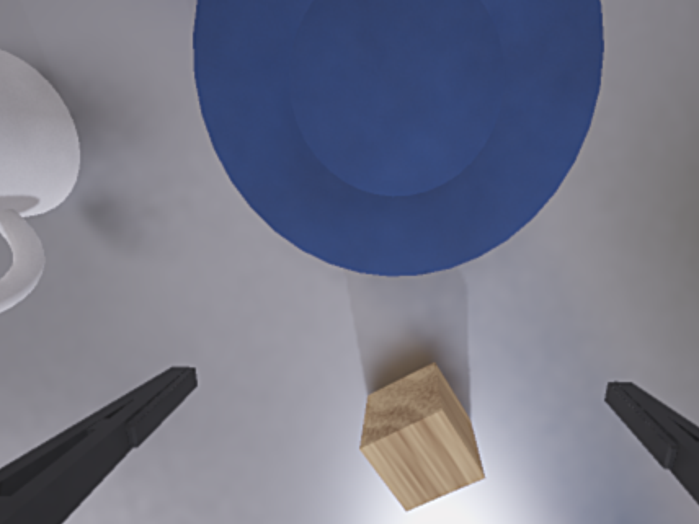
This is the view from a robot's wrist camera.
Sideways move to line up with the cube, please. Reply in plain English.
0.9 cm to the right to line up with the cube.
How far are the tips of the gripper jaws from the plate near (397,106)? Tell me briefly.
Close to 12.3 cm.
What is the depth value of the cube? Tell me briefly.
I'd estimate 18.0 cm.
